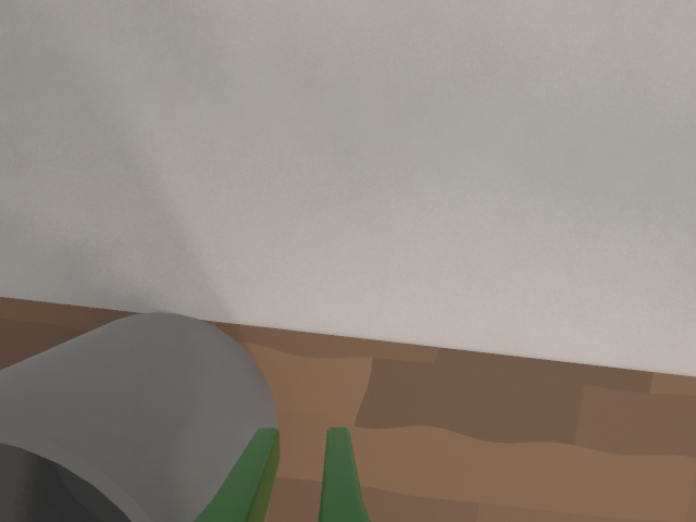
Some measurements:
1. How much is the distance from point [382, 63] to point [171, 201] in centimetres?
9.2
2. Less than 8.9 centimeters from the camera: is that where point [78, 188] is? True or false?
false
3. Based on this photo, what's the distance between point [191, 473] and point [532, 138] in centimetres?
15.5
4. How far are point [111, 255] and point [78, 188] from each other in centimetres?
2.7
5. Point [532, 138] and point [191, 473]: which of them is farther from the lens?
point [532, 138]
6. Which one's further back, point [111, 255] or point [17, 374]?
point [111, 255]
